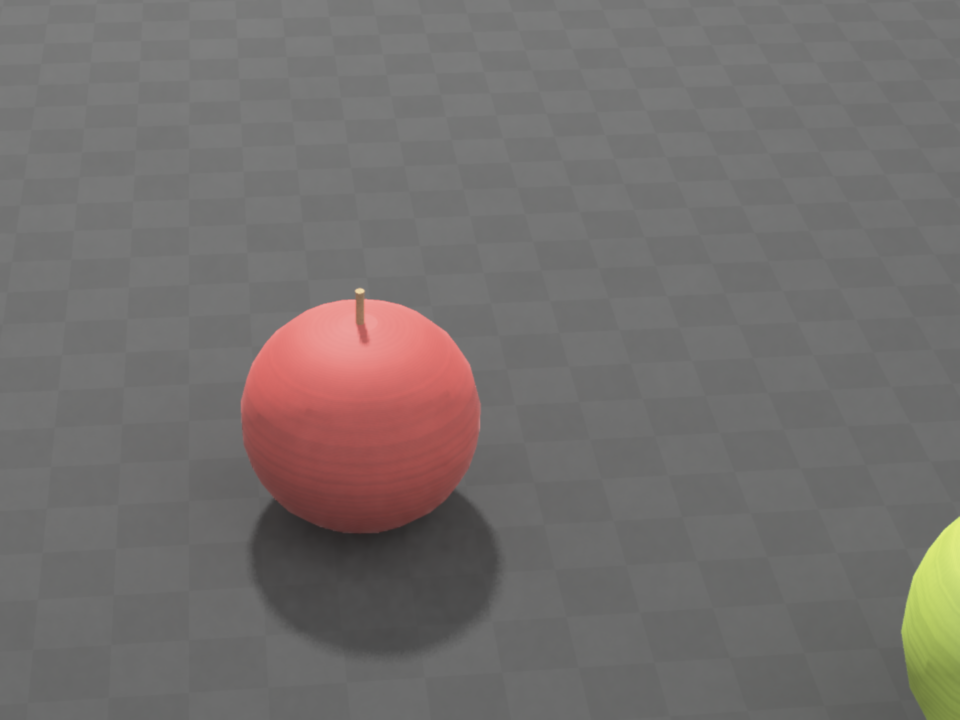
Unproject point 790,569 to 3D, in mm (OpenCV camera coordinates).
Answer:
(88, 59, 558)

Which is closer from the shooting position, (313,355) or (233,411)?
(313,355)

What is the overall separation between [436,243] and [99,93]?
181 millimetres

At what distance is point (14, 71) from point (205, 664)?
378 mm

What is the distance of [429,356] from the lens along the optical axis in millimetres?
541

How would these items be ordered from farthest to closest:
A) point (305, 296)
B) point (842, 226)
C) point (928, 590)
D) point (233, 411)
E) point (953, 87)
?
point (953, 87) > point (842, 226) > point (305, 296) > point (233, 411) > point (928, 590)

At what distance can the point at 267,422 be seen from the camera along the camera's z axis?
0.537 metres

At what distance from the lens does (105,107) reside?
791 millimetres

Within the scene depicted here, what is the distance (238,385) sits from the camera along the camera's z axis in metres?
0.628

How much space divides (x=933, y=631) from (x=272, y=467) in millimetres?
183

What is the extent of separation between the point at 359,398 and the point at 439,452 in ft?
0.091

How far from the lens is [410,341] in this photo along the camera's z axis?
541mm

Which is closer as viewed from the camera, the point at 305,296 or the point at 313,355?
the point at 313,355

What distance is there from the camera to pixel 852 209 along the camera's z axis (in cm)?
73.5

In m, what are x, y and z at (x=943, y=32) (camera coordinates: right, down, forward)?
(0.205, -0.145, 0.874)

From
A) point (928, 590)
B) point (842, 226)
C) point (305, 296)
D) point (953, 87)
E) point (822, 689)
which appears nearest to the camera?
point (928, 590)

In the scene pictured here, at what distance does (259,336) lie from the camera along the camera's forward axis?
652mm

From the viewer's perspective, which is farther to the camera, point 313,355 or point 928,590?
point 313,355

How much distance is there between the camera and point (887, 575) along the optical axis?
1.826ft

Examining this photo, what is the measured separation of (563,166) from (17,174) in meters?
0.206

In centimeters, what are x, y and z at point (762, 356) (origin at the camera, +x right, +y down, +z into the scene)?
(9.3, -0.1, 65.0)

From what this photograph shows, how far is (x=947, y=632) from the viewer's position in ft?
1.512
